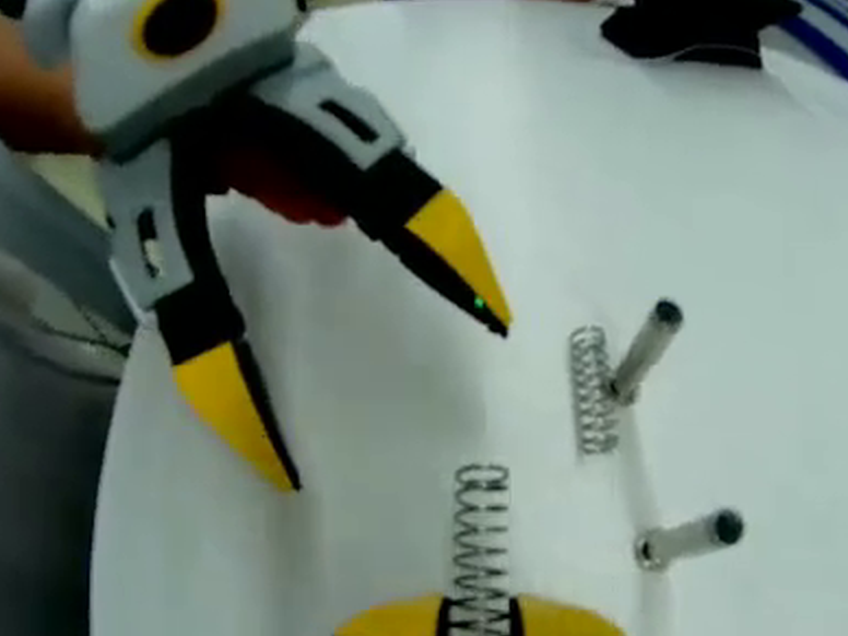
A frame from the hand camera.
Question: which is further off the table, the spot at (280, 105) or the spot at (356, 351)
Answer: The one that's higher is the spot at (280, 105).

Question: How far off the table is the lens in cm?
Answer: The camera is 17.3 cm above the table.

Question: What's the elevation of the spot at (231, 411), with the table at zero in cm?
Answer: The spot at (231, 411) is 6.2 cm above the table.

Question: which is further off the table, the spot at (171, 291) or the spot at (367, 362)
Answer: The one that's higher is the spot at (171, 291).

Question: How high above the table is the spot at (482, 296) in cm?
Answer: Relative to the table, the height of the spot at (482, 296) is 5.9 cm.

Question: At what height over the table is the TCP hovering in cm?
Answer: The tool tip's height over the table is 3.4 cm.

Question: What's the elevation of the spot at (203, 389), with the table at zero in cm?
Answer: Measured up from the table, the spot at (203, 389) is at 6.6 cm.

